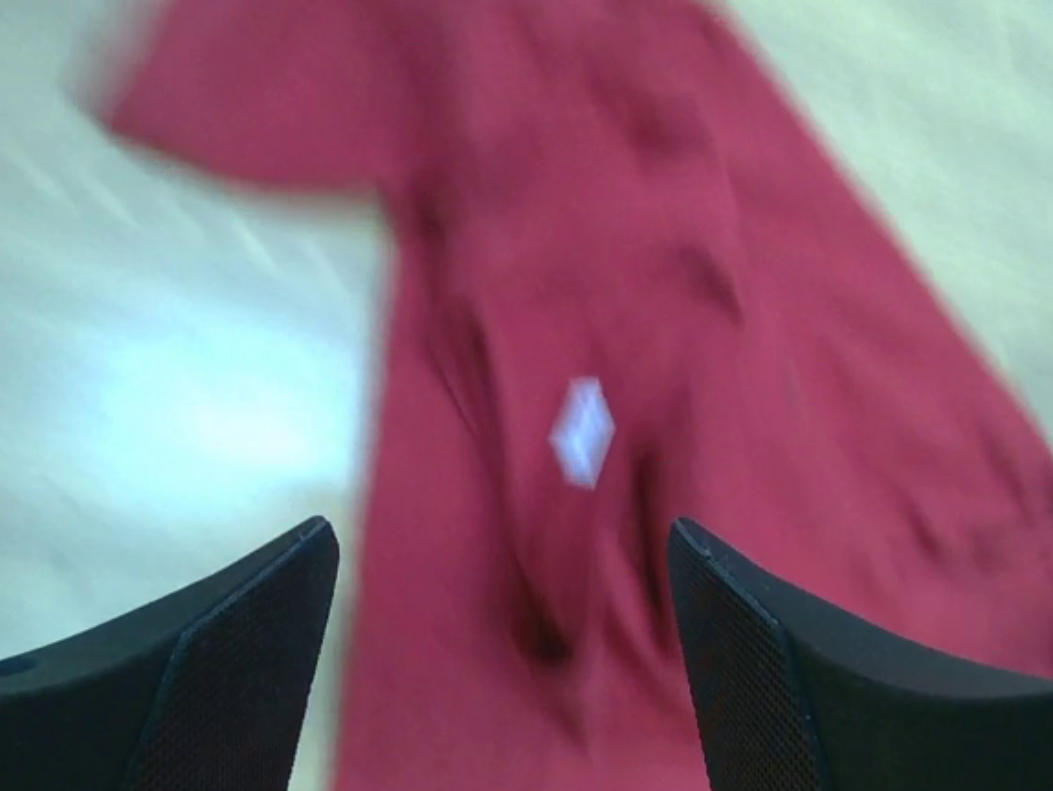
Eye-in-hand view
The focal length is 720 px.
**From this photo, how wide is the small white sewn-in label at (582, 435)?**
~2.3 cm

**Tell me the actual length of the small white sewn-in label at (582, 435).**
~4.2 cm

**Work out how far the red cloth at (619, 210) is from the camera's viewpoint.**
~30.2 cm

**need distance the red cloth at (619, 210) to the small white sewn-in label at (582, 435)**
~9.8 cm

